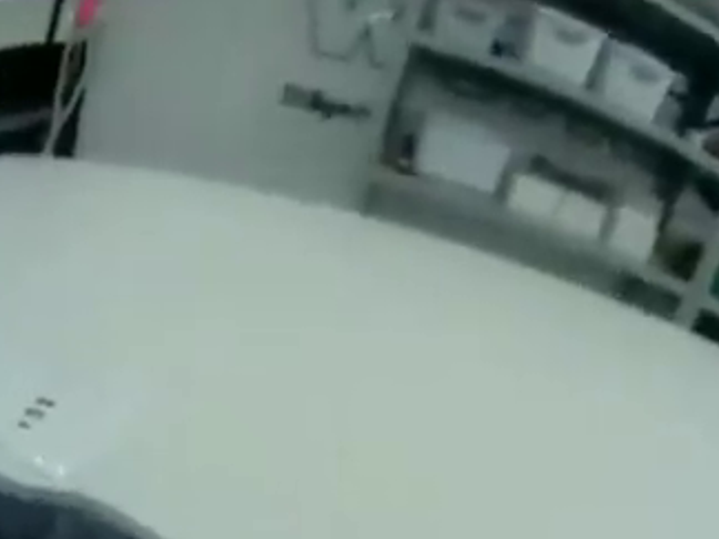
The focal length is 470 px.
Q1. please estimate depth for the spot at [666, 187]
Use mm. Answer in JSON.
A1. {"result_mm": 2131}

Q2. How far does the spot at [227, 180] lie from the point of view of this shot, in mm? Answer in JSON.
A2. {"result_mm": 2411}

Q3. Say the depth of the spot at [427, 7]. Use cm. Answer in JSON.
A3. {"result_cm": 200.8}

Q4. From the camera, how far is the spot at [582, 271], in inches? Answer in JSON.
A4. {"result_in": 90.2}

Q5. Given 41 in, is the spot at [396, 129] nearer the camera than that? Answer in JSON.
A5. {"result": false}

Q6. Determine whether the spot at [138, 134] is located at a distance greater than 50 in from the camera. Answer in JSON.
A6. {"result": true}

